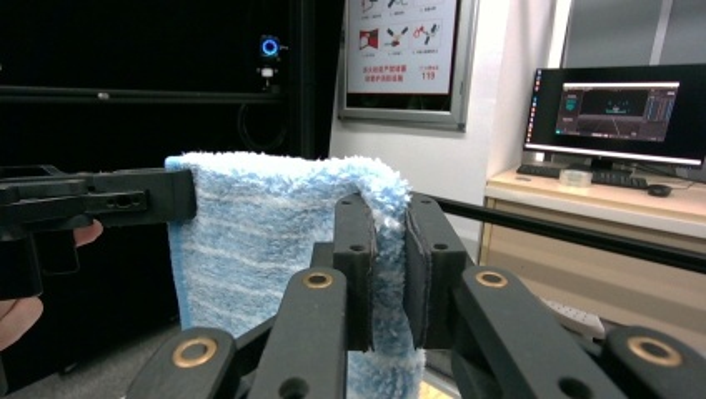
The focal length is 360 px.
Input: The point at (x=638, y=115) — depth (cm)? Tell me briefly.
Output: The point at (x=638, y=115) sits 135.8 cm from the camera.
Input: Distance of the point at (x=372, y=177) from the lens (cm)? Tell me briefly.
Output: Relative to the camera, the point at (x=372, y=177) sits at a depth of 12.2 cm.
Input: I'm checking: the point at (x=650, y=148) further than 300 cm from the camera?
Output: no
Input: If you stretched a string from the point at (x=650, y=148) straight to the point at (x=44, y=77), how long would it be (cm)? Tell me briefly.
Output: The distance from the point at (x=650, y=148) to the point at (x=44, y=77) is 198.4 cm.
